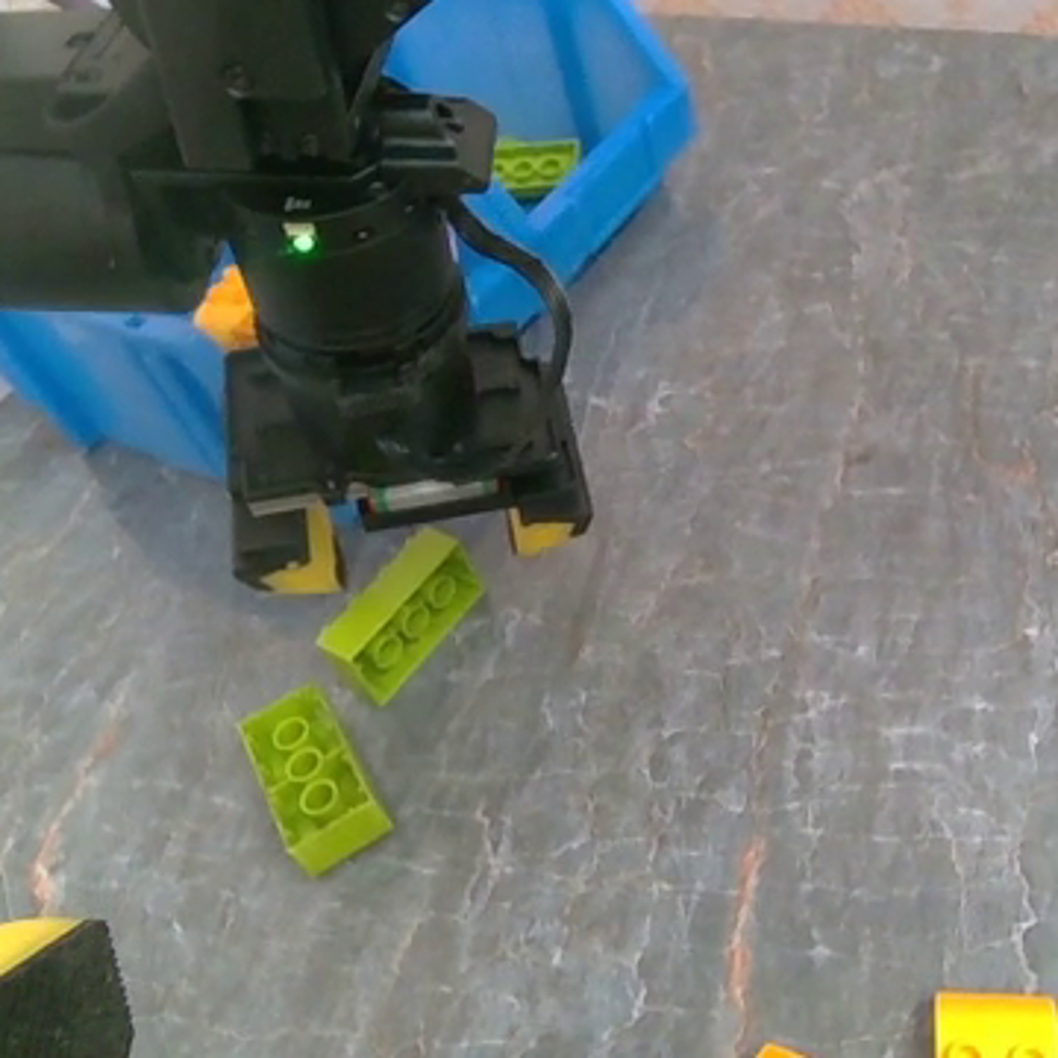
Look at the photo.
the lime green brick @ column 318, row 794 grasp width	3.3 centimeters
